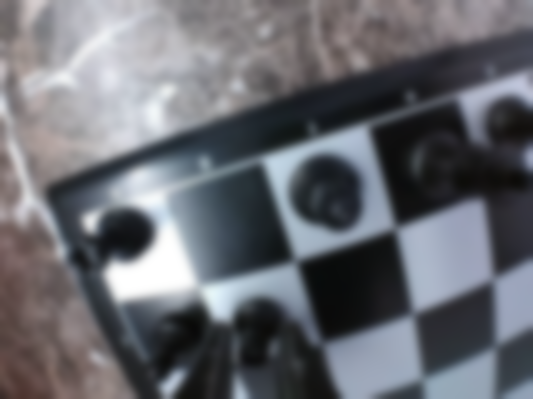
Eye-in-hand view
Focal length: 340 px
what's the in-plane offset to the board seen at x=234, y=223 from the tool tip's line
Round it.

1 centimetre to the left, then 3 centimetres up

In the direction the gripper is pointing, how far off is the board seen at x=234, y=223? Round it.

2 centimetres

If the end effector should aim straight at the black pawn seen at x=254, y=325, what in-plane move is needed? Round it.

0 centimetres to the left, then 1 centimetre up

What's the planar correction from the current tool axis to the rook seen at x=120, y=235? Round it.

4 centimetres to the left, then 3 centimetres up

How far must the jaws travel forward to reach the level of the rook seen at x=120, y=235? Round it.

1 centimetre

